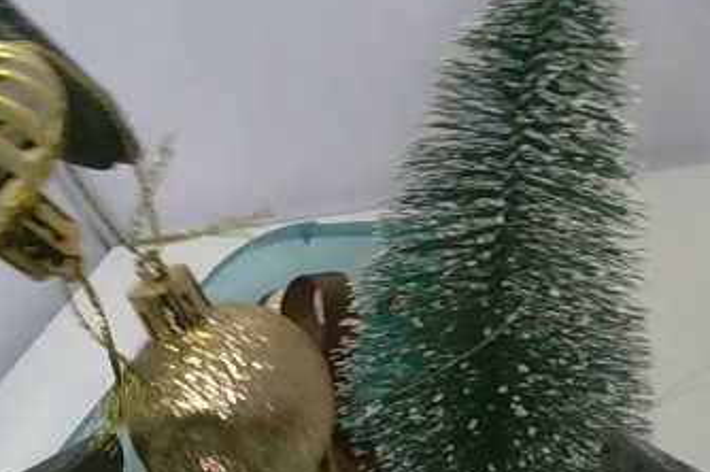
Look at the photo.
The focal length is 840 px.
Suppose the picture is rotated 270 degrees clockwise. Is the tree at (498, 358) then in the top or bottom half?
top

After exchanging the two side halves of this picture, would the right half contain the tree at (498, 358)?
no

